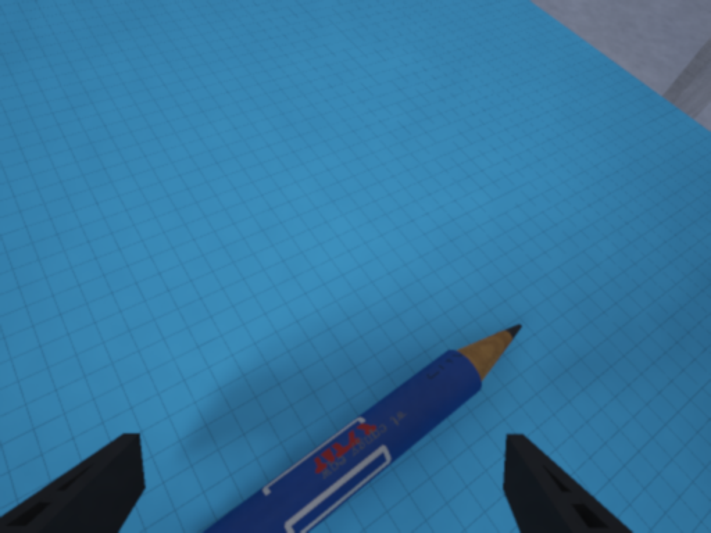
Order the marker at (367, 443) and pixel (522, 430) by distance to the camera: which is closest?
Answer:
The marker at (367, 443), by the look of it.
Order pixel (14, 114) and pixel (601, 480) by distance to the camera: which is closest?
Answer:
Pixel (601, 480), by the look of it.
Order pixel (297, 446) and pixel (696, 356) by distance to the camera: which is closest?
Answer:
Pixel (297, 446), by the look of it.
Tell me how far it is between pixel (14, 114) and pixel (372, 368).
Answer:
It comes to 18.5 cm.
